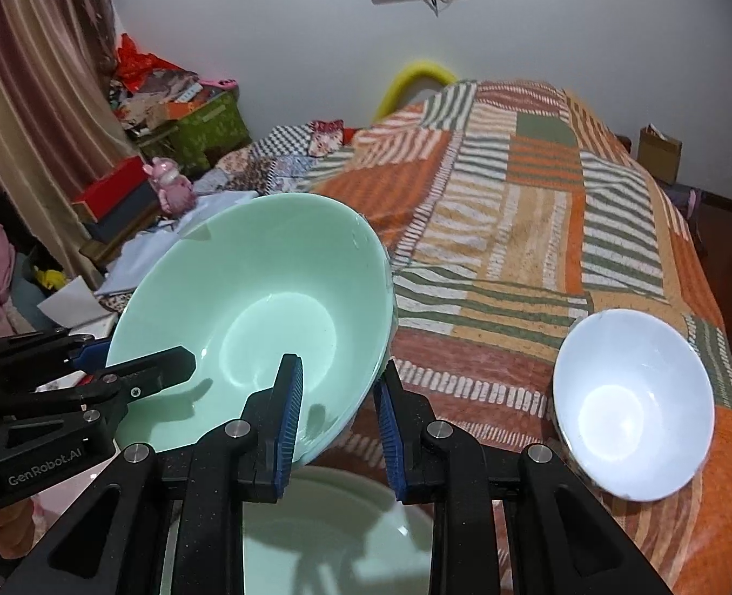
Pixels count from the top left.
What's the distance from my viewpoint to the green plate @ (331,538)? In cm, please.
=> 16.4 centimetres
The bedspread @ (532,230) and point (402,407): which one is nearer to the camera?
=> point (402,407)
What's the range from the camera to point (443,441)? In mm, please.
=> 74 millimetres
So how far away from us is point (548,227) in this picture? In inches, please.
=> 13.8 inches
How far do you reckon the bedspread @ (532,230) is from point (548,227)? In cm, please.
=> 2.2 centimetres
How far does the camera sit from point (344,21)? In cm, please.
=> 109.9 centimetres
